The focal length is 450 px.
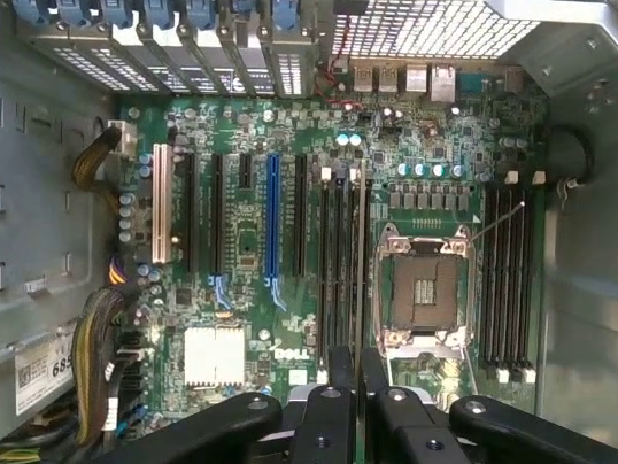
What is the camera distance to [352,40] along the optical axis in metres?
0.259

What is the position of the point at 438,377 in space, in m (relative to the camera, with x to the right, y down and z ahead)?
(0.101, 0.113, 0.349)

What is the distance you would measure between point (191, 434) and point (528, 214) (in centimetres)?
32.4

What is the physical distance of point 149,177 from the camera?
0.341 meters

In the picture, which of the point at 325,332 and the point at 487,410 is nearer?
the point at 487,410

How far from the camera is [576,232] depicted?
0.312 meters

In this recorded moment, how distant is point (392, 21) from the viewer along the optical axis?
223 millimetres

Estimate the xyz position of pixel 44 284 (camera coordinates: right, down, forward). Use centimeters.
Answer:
(-15.5, 3.1, 26.4)

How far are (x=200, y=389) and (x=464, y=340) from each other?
0.682 ft

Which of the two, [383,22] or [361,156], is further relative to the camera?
[361,156]

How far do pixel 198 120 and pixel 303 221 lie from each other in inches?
4.33

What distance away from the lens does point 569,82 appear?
0.269 m

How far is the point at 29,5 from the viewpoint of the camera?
212mm

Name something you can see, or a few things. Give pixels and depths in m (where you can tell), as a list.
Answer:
- CPU socket (423, 293): 0.347 m
- ram (360, 263)

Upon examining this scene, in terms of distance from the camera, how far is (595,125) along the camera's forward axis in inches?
11.34

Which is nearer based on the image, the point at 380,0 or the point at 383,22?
the point at 380,0

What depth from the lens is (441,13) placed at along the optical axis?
0.209 m

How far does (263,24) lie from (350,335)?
22.5 centimetres
